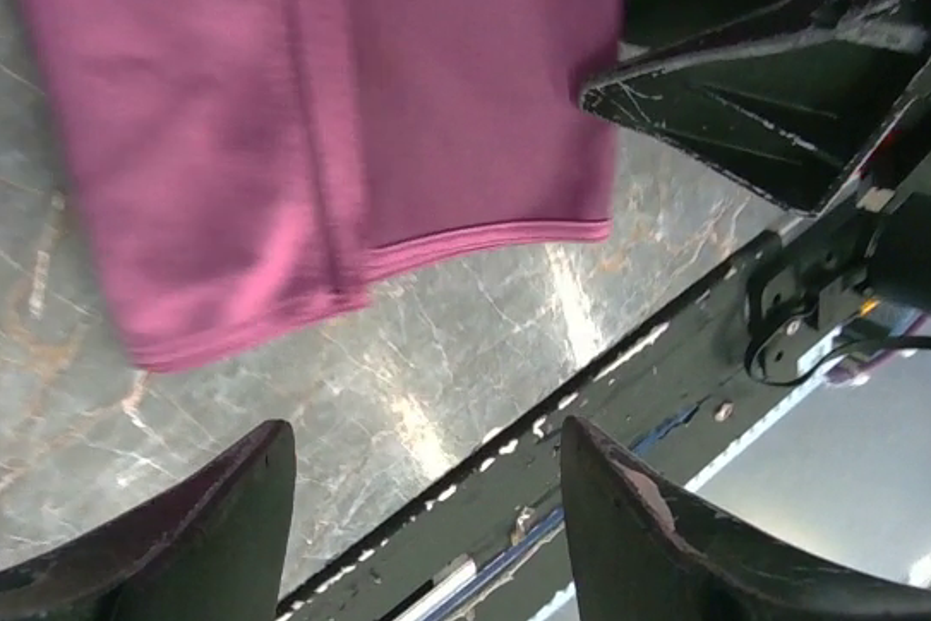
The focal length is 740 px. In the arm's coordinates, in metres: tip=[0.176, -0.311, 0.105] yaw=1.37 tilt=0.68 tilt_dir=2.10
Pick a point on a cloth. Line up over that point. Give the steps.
Cloth: at (312, 81)
Going straight down, the gripper lands at: (276, 299)
Error right in the image ~ 0.019 m
Error up in the image ~ 0.058 m
Image right, in the arm's axes = (cos(yaw), sin(yaw)) = (cos(1.37), sin(1.37)) = (0.199, 0.980)
Image up, in the arm's axes = (-sin(yaw), cos(yaw)) = (-0.980, 0.199)
Move = error right * image right + error up * image up = 0.019 * (0.199, 0.980) + 0.058 * (-0.980, 0.199) = (-0.053, 0.030) m
Target = tip + move = (0.176, -0.311) + (-0.053, 0.030) = (0.123, -0.281) m
Distance to move = sqrt((-0.053)**2 + 0.030**2) = 0.061 m
Already lined up (within 0.02 m)? 0.061 >= 0.02, so no
